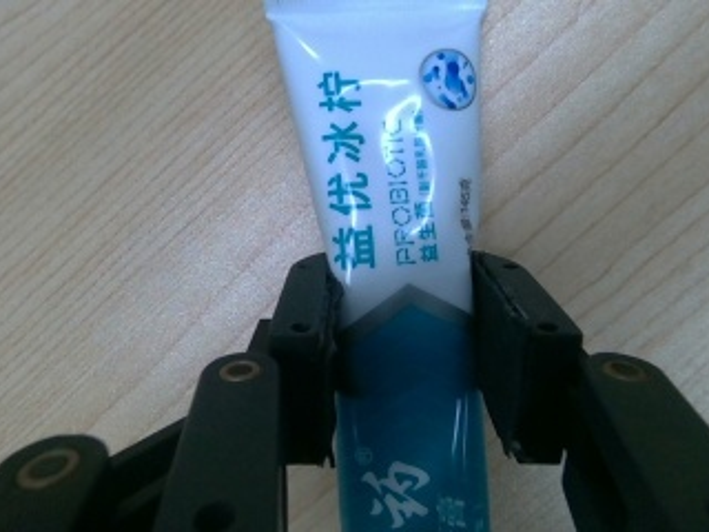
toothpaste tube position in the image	(388,180)
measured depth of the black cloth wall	Not visible.
